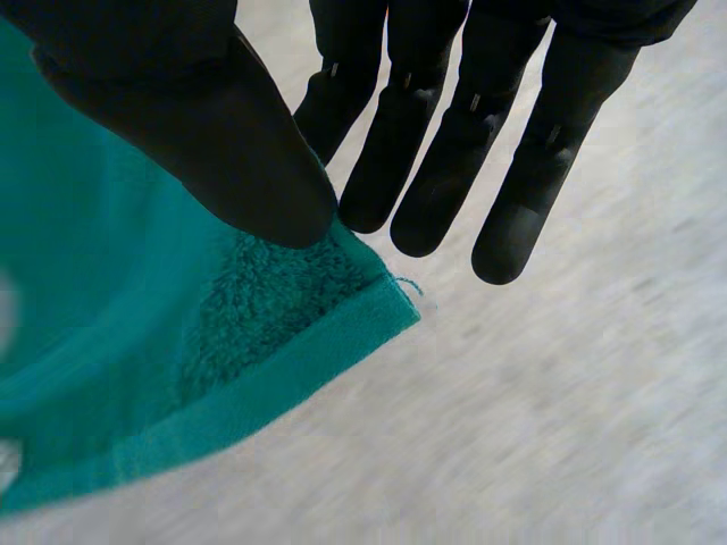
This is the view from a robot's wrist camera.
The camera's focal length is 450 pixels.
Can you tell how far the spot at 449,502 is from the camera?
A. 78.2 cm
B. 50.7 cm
B
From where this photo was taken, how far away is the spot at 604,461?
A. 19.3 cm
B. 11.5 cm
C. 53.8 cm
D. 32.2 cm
C
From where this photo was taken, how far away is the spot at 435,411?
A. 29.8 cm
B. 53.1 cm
B
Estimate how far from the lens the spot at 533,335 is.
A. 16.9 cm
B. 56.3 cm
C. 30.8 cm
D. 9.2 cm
B
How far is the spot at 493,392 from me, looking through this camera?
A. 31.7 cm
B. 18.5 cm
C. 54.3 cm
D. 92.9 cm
C
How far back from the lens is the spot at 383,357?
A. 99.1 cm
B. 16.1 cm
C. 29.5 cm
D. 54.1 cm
D
